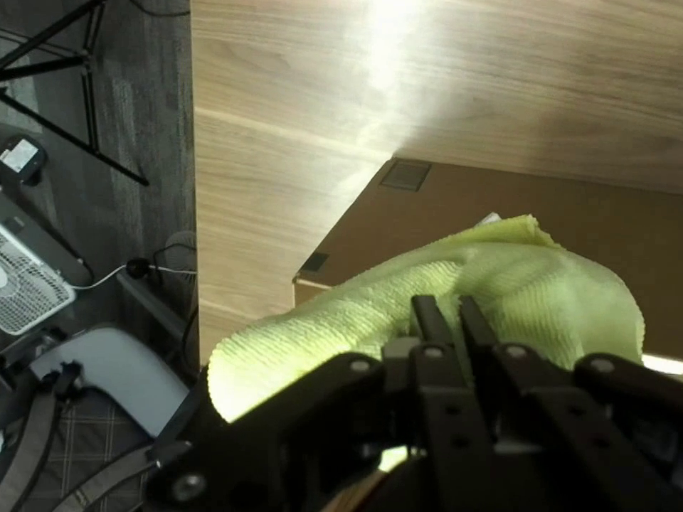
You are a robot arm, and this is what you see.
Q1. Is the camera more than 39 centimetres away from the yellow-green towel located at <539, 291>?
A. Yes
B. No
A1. B

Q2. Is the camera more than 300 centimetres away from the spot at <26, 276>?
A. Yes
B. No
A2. B

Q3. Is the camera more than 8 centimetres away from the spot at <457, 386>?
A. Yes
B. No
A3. A

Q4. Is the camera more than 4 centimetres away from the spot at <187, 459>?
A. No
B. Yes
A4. B

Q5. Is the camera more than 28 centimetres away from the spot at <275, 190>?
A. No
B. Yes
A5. B

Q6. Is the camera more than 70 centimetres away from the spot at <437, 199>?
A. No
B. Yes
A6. A

